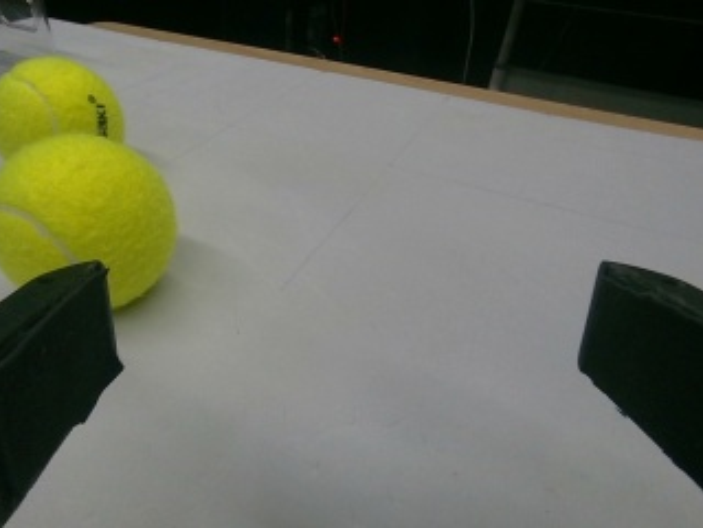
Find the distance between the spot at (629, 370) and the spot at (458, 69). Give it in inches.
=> 62.8
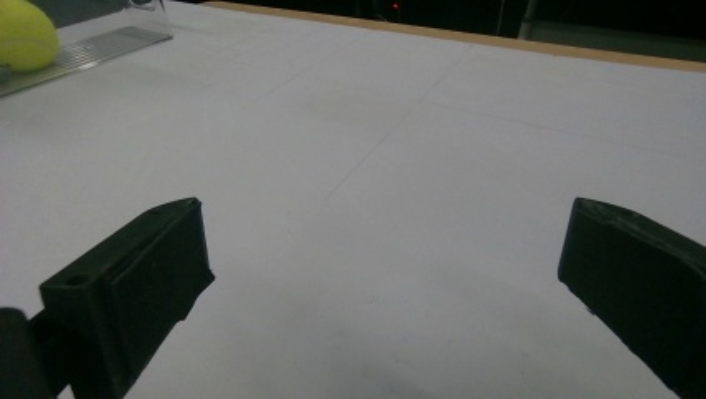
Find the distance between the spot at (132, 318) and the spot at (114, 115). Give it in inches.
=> 11.1
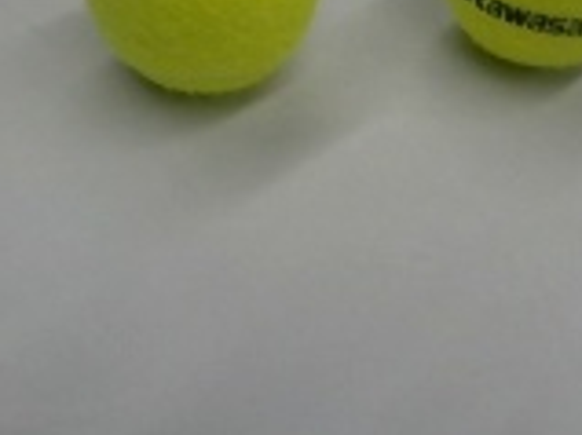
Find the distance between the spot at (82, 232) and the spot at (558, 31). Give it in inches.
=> 5.5
